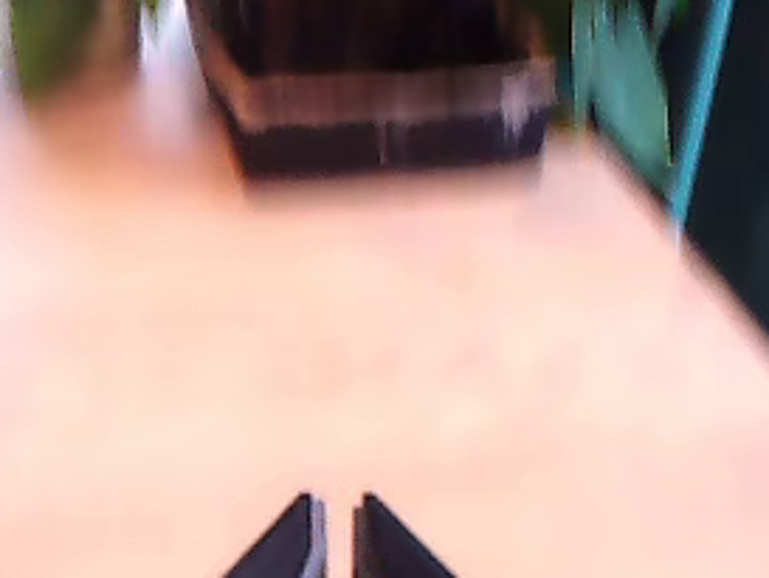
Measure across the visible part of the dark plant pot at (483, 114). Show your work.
Real span: about 13.4 cm
Edge pixels: (200, 69), (548, 121)
Span in pixels = sqrt((548 - 200)^2 + (121 - 69)^2) = 352 px
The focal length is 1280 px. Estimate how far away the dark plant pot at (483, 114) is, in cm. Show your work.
Distance from the camera = focal length * real span / span in pixels = 1280 * 13.4 / 352 = 48.7 cm
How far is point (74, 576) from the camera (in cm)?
31.5
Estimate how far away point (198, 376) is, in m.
0.384
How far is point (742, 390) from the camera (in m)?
0.384
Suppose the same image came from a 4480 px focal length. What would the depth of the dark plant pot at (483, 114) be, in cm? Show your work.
Distance from the camera = focal length * real span / span in pixels = 4480 * 13.4 / 352 = 170.5 cm
